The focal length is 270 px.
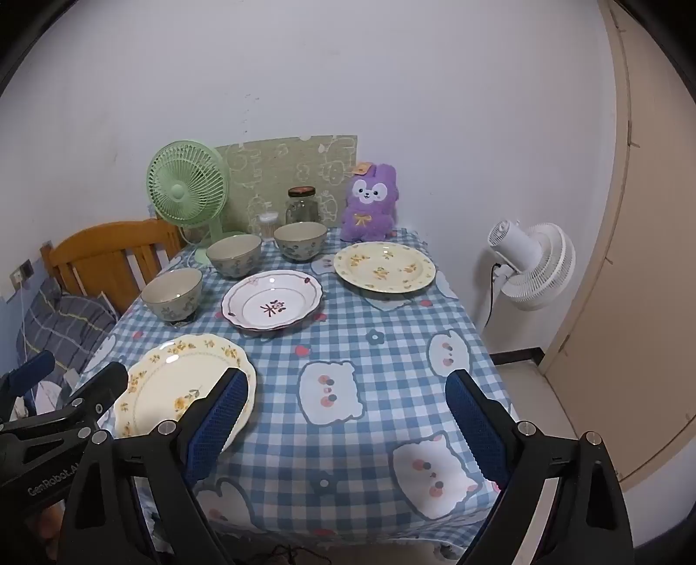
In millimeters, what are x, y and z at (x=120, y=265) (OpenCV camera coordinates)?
(-862, -127, 752)

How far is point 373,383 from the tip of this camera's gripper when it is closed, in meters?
0.222

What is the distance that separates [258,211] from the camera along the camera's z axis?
0.731 m

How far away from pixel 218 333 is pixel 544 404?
141.7 centimetres

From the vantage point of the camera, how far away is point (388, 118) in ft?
1.949

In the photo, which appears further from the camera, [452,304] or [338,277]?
[338,277]

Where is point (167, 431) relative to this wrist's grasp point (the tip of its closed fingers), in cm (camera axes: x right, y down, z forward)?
(-5.6, 0.4, -6.8)

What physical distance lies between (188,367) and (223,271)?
0.237 meters

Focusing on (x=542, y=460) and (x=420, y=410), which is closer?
(x=542, y=460)

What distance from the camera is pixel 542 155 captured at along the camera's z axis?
2.053ft

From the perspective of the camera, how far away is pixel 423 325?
1.404 feet

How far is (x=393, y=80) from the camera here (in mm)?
527

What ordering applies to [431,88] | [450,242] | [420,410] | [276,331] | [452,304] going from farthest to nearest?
[450,242]
[431,88]
[452,304]
[276,331]
[420,410]

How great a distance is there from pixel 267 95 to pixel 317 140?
0.643 feet

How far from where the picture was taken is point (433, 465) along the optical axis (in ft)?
0.780

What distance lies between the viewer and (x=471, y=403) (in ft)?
0.271

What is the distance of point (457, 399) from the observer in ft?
0.308

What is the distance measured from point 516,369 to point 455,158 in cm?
112.5

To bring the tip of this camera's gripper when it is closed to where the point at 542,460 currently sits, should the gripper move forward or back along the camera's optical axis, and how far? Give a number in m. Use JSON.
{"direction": "back", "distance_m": 0.082}

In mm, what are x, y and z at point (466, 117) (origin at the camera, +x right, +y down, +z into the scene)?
(345, -518, 582)

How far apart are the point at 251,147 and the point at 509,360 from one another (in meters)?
1.490

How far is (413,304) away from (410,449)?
0.889 feet

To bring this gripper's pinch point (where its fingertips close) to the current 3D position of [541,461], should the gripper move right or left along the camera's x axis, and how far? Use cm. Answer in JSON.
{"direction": "right", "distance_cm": 5.1}

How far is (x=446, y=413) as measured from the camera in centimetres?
29.3

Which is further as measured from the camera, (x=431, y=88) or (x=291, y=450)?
(x=431, y=88)

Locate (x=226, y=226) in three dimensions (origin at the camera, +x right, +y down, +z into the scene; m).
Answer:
(-0.369, -0.223, 0.748)

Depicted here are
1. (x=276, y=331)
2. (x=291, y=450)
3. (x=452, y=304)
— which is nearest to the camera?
(x=291, y=450)
